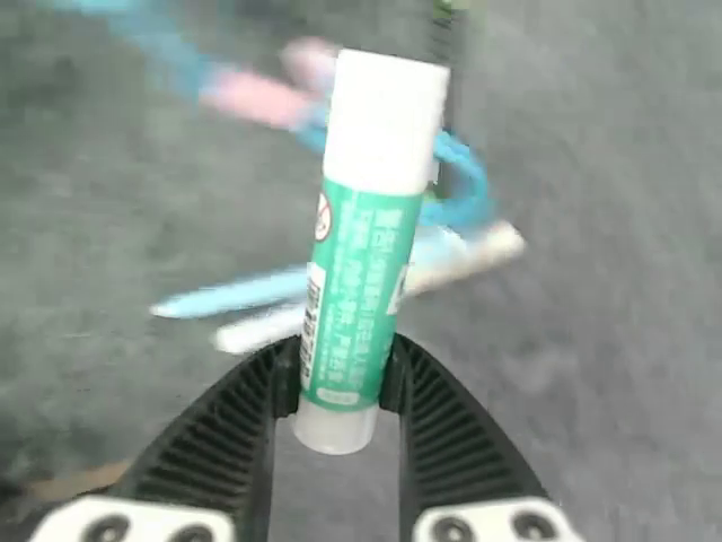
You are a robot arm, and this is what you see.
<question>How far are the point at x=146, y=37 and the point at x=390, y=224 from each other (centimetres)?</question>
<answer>16.3 cm</answer>
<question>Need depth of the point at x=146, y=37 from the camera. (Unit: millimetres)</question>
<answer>205 mm</answer>
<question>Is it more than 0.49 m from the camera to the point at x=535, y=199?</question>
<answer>nope</answer>
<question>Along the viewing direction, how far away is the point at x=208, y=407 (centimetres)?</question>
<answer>9.9 cm</answer>
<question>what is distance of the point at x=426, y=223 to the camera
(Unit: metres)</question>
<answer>0.230 m</answer>
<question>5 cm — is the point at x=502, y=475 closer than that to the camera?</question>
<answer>nope</answer>
